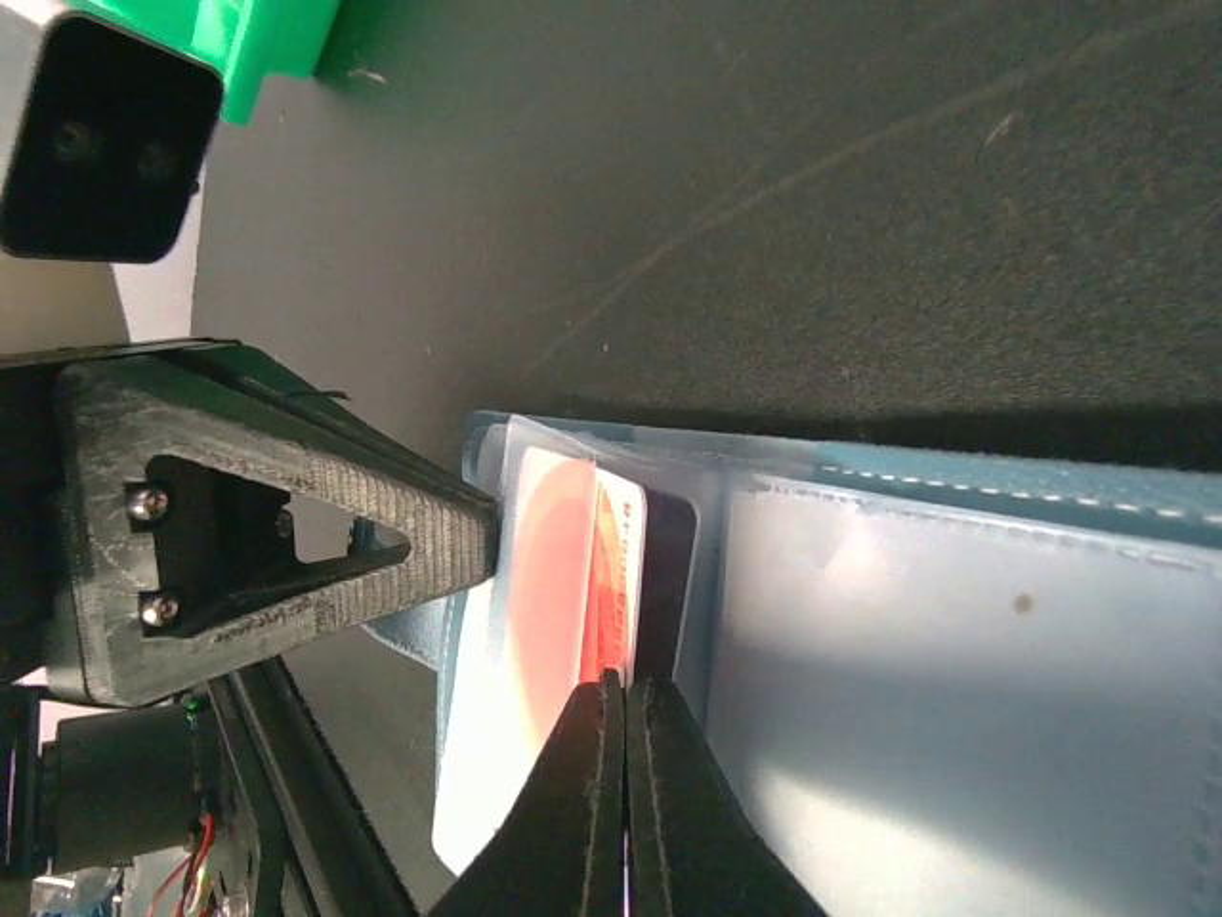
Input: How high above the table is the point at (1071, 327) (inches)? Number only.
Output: 0.0
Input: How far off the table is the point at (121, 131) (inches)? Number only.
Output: 2.8
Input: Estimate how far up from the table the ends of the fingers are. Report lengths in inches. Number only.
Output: 0.7
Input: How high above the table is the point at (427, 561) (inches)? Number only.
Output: 0.8
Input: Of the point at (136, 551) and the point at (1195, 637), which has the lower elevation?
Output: point at (1195, 637)
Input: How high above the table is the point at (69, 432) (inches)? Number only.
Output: 3.0
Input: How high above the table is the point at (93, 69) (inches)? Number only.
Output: 3.1
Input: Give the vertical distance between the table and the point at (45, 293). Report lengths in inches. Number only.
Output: 3.2
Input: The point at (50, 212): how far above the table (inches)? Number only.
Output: 3.2
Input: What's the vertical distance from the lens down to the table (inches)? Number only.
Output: 3.2
